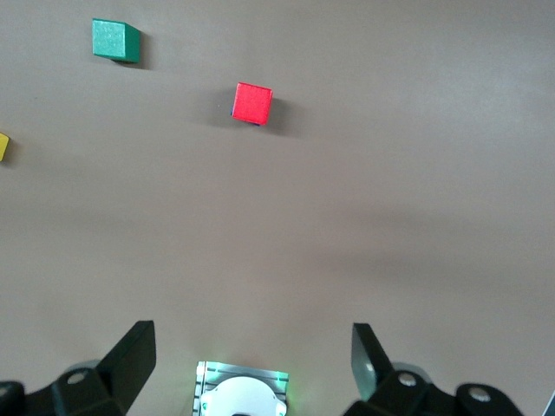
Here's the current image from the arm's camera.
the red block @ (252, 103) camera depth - 47 cm
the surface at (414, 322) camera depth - 67 cm
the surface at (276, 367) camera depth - 70 cm
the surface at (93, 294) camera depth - 66 cm
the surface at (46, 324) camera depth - 68 cm
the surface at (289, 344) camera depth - 69 cm
